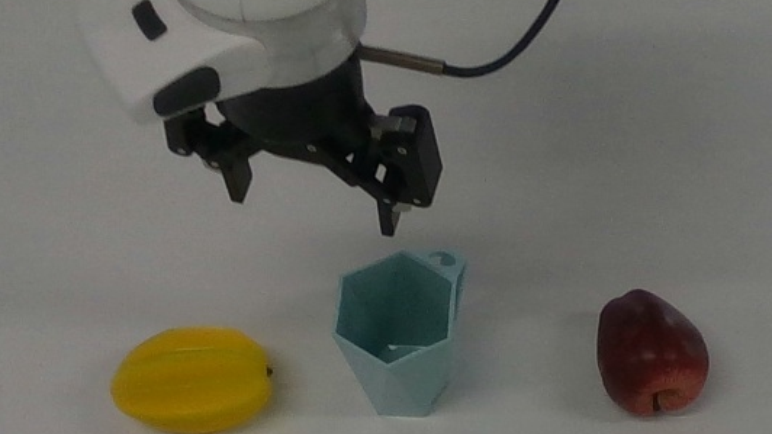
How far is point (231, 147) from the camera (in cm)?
71.2
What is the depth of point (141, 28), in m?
0.582
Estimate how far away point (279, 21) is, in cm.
56.8
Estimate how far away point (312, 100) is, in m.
0.636
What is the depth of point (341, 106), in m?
0.657
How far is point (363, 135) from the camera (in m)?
0.688
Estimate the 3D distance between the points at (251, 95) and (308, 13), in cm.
7.0
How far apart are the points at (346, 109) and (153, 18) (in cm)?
11.3
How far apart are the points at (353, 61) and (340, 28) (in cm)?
4.9
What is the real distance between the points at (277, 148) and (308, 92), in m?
0.093
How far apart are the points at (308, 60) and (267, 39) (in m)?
0.025
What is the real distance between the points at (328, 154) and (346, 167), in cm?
1.3
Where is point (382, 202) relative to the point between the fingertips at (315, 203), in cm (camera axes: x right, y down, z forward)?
4.6, 0.6, -4.4
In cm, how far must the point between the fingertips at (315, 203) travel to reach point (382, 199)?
6.5
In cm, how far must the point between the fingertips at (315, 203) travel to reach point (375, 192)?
6.7
